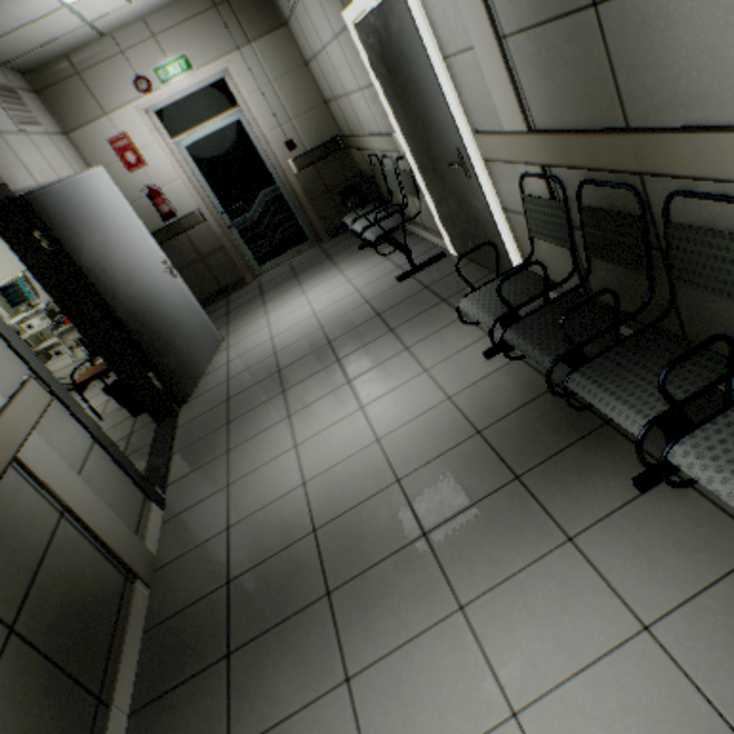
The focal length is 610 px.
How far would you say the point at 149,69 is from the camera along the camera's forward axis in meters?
8.18

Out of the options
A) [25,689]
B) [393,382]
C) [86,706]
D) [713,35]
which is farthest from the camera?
[393,382]

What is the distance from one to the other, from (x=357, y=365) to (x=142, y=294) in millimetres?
2390

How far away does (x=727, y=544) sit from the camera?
1901 mm

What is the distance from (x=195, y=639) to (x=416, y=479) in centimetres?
128

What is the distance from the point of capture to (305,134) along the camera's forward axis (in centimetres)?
871

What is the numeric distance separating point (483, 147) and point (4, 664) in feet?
11.3

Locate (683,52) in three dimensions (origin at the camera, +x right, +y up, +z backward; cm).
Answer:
(100, 98, -183)

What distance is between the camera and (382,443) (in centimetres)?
361

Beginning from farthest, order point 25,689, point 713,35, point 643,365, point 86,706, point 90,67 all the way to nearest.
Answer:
point 90,67 → point 86,706 → point 25,689 → point 643,365 → point 713,35

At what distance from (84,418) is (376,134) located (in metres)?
4.06

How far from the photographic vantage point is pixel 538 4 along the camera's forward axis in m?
2.48

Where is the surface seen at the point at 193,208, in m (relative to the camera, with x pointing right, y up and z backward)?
(-2.25, 2.11, -8.78)

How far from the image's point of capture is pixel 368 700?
7.05 feet

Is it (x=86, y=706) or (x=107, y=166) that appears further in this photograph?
(x=107, y=166)

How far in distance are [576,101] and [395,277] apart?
353 cm

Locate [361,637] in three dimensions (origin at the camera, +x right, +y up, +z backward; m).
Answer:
(-0.01, -1.09, -2.42)

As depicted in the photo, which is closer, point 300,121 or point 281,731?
point 281,731

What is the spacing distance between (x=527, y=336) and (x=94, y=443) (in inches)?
108

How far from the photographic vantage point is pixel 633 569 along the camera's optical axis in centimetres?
202

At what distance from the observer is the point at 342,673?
91.1 inches

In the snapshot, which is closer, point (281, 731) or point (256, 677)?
point (281, 731)

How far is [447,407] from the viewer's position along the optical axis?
11.8 ft
